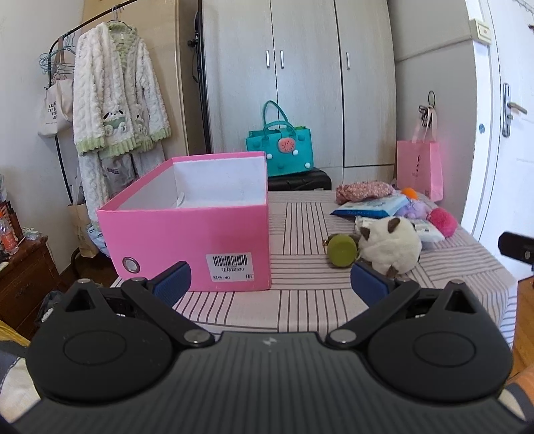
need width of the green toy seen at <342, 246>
4.0cm
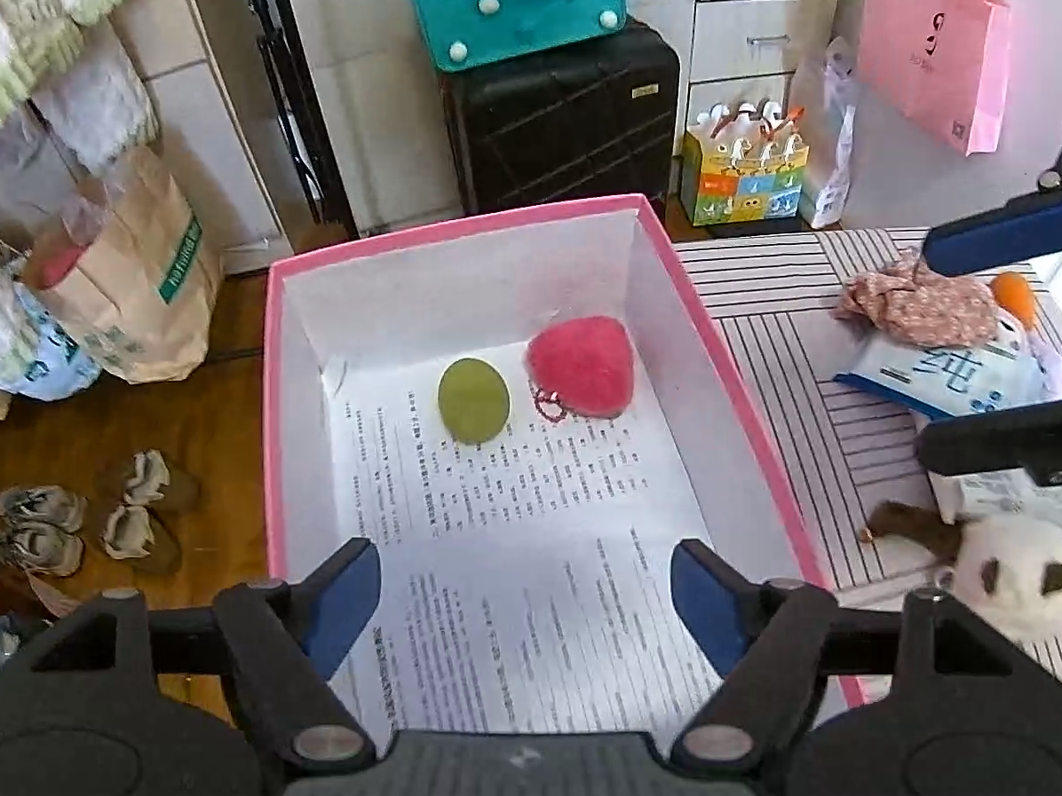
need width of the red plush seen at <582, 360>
6.1cm
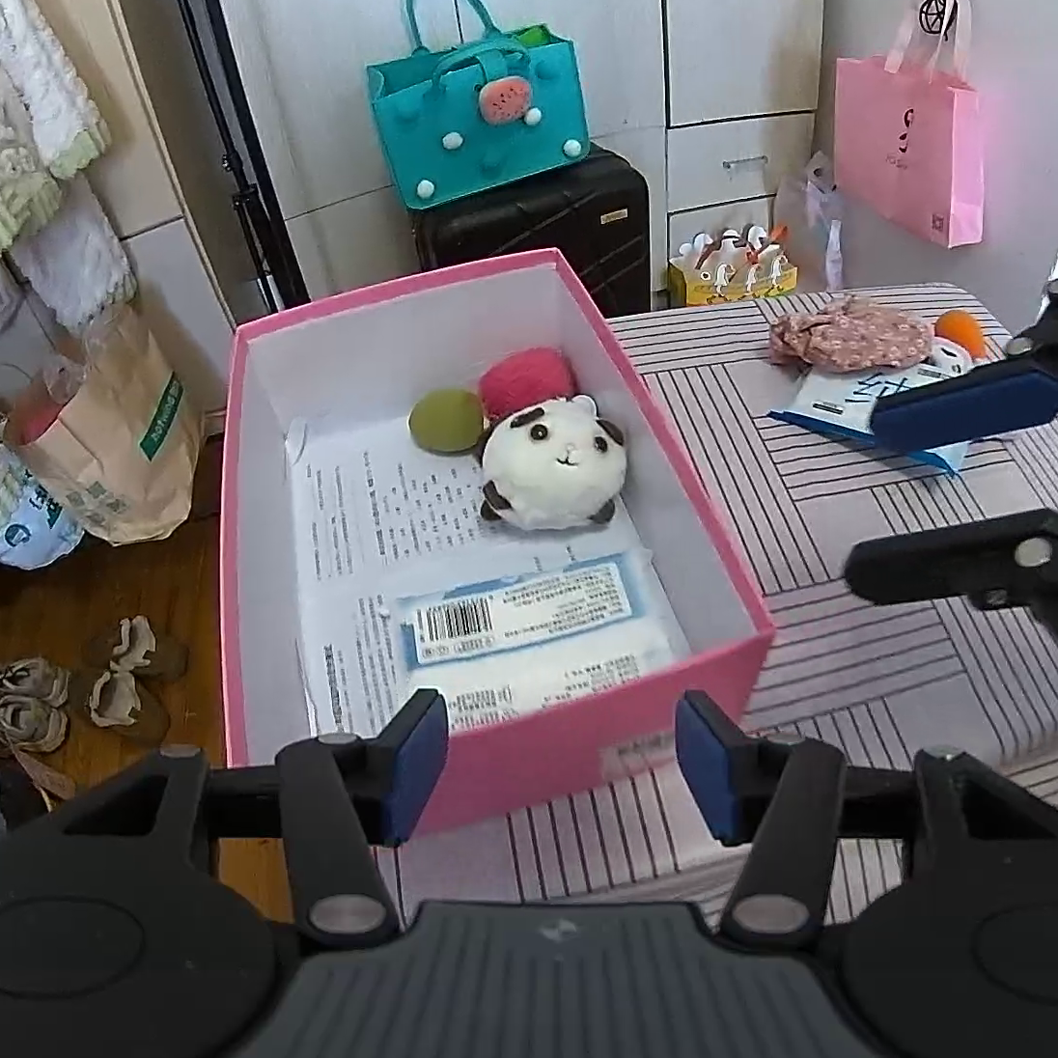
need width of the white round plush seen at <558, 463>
7.2cm
